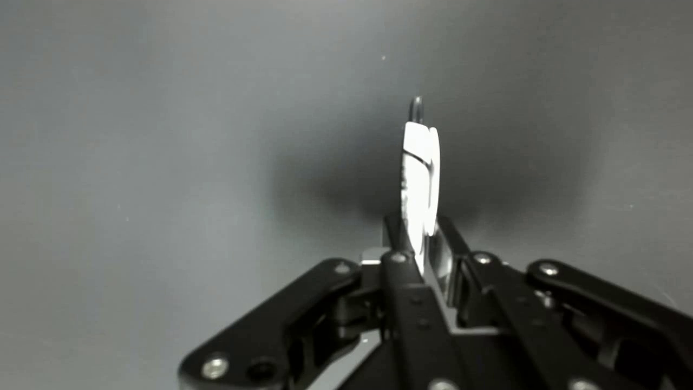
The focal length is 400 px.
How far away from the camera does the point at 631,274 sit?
177 mm

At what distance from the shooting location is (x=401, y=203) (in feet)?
0.540

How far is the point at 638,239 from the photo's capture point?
6.78 inches

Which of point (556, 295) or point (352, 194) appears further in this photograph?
point (352, 194)

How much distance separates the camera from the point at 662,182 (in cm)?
16.6

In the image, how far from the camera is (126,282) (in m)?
0.179

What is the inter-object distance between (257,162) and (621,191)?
153 mm

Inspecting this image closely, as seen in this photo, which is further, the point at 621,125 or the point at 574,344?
the point at 621,125

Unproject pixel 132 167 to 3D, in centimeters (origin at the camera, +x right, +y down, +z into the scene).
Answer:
(-9.0, -1.2, 16.5)

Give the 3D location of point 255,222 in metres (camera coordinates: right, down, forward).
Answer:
(-0.040, 0.011, 0.172)

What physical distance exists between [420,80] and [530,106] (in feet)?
0.148

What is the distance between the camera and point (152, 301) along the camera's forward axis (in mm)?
182

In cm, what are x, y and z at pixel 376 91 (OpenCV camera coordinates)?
(1.1, -4.2, 15.7)

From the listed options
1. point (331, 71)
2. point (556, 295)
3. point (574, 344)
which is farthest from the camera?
point (331, 71)

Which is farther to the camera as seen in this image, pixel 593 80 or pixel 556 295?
pixel 593 80

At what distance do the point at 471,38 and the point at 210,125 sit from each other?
0.108 metres

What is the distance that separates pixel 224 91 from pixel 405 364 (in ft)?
0.410

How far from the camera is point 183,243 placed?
6.86 inches

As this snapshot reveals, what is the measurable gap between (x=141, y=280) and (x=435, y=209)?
0.134 meters

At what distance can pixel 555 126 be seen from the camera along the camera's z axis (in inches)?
6.30

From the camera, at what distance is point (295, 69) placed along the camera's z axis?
0.508 ft

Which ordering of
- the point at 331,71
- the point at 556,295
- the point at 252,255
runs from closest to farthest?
1. the point at 556,295
2. the point at 331,71
3. the point at 252,255
